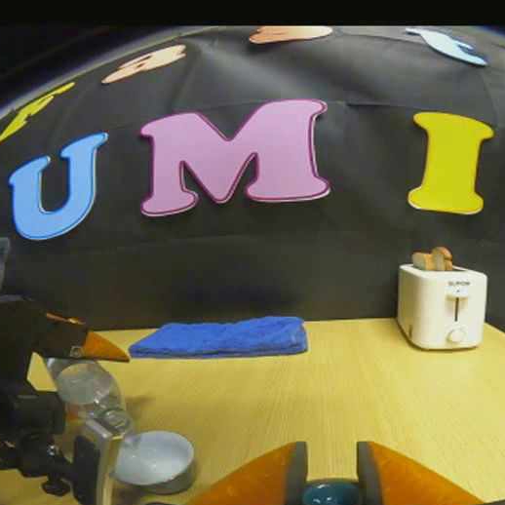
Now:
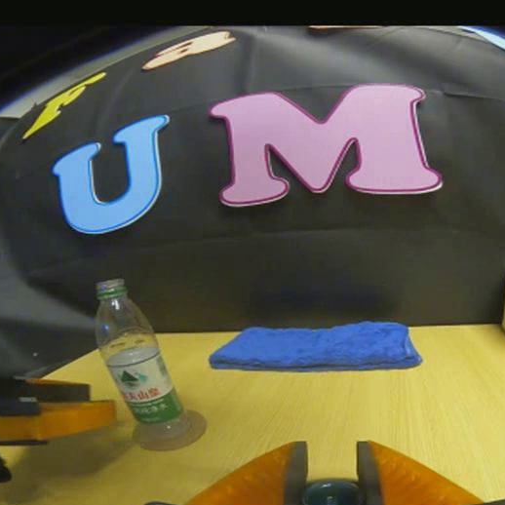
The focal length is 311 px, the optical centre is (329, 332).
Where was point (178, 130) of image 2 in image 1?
[114, 146]
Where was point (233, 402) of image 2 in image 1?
[148, 388]
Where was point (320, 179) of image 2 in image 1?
[223, 191]
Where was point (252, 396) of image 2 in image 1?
[158, 378]
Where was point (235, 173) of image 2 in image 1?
[154, 186]
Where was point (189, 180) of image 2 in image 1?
[118, 192]
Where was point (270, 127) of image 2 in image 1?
[186, 145]
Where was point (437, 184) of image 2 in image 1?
[324, 191]
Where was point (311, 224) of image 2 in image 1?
[217, 230]
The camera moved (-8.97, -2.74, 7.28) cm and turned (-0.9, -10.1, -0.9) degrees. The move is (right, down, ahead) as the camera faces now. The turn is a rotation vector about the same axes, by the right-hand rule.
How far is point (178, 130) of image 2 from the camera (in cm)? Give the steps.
Same point in image 1: (114, 146)
Lens distortion: too large to triangulate
Estimated depth: about 42.6 cm
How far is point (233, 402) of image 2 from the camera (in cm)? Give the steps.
Same point in image 1: (148, 388)
Lens distortion: too large to triangulate
Estimated depth: about 41.2 cm
